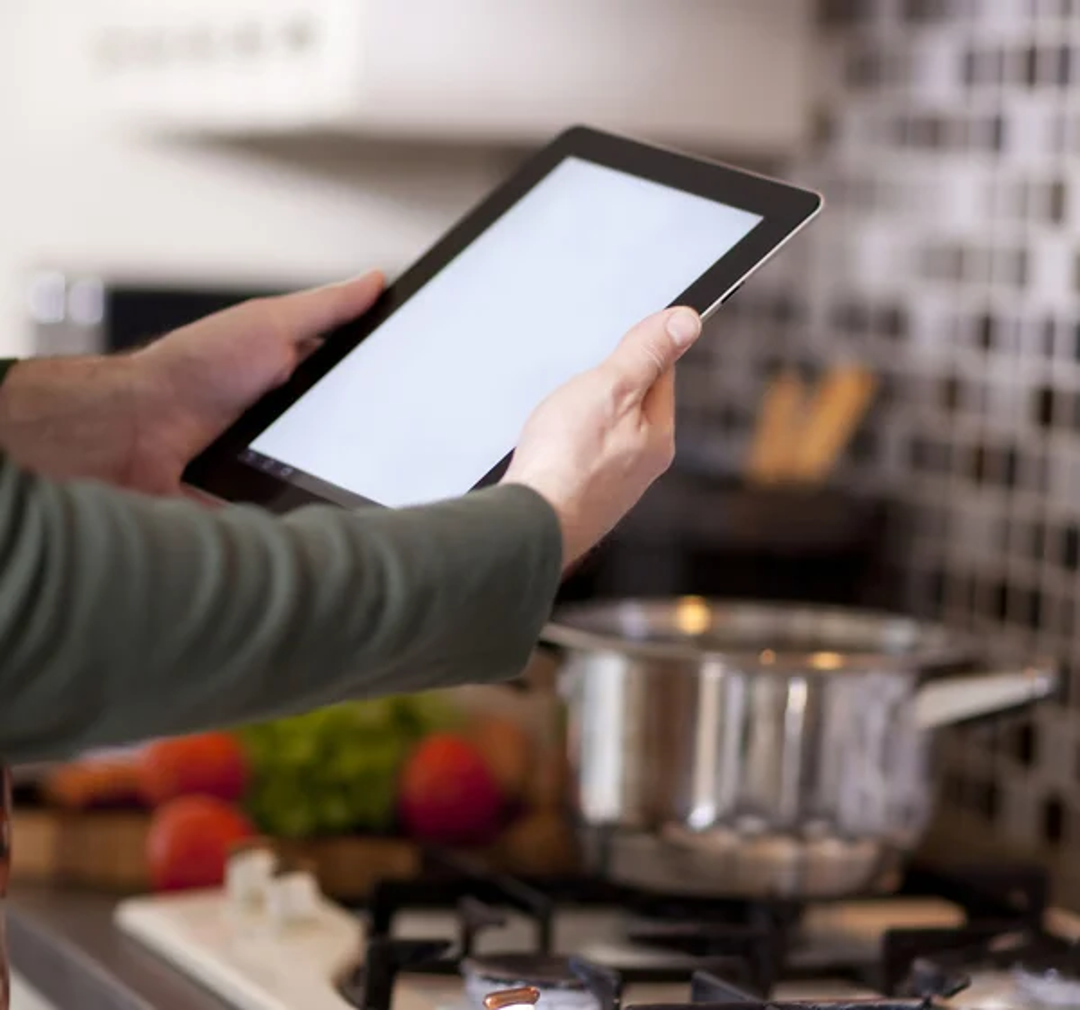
The estimated depth of the spot at pixel x=272, y=737 from the camera is 7 ft.
The spot at pixel x=1075, y=245 sits deeper in the scene than the spot at pixel x=571, y=495, by 3 ft.
The red tomato at x=193, y=767 sits 7 ft from the camera.
The stainless steel pot sits 6 ft from the camera.
